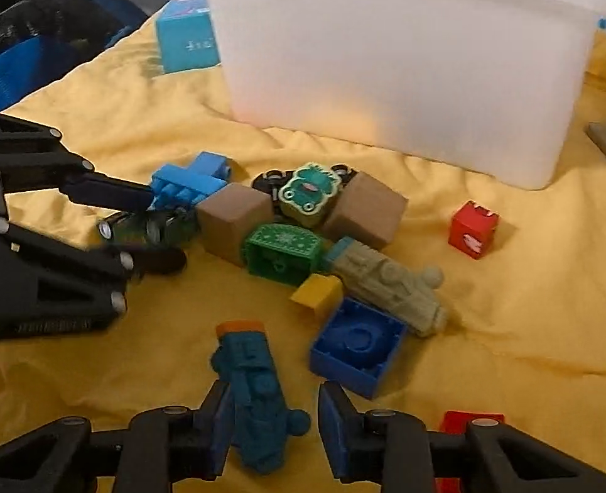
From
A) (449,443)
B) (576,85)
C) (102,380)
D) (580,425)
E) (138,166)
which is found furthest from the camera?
(138,166)

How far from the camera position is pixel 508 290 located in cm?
22.3

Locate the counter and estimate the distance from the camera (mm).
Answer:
[562,310], 210 mm

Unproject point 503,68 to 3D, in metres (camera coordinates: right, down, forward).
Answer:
(0.115, -0.103, 0.237)

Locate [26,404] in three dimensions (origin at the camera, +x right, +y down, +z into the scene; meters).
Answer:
(-0.130, 0.072, 0.184)

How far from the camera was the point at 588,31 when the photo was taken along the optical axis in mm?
198

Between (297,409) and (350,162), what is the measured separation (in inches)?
6.94

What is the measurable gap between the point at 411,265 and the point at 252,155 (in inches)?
5.33

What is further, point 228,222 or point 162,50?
point 162,50

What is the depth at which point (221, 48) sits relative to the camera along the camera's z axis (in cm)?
31.4

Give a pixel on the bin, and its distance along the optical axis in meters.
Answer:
(402, 65), 0.266 meters

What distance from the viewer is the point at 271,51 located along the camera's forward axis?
298 millimetres

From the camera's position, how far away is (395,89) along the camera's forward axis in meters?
0.28

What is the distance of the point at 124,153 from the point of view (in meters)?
0.33

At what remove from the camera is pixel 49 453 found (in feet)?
0.25

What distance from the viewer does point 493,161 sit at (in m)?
0.28

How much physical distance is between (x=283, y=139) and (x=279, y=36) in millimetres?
77

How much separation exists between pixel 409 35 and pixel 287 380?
0.657ft

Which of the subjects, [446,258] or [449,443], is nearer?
[449,443]
